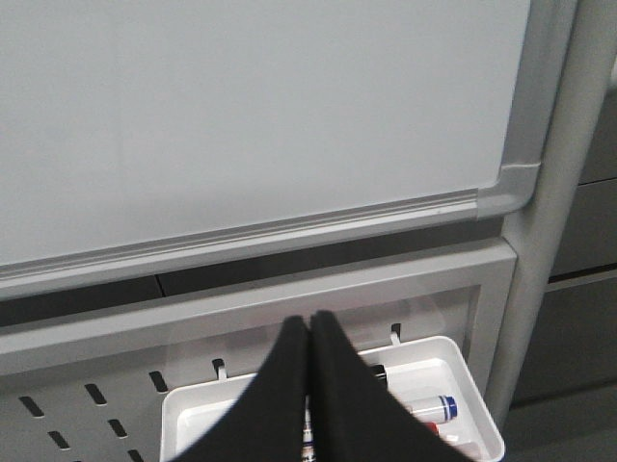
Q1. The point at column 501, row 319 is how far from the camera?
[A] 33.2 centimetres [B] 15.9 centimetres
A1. [A] 33.2 centimetres

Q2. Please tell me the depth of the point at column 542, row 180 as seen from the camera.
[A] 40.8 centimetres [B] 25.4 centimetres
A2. [B] 25.4 centimetres

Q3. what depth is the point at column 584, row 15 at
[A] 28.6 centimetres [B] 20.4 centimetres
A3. [B] 20.4 centimetres

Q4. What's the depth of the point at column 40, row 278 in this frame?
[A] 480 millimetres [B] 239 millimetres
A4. [B] 239 millimetres

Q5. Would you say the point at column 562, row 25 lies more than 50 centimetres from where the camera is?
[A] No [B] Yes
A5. [A] No

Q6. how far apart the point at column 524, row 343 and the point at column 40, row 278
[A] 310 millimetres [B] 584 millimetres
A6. [A] 310 millimetres

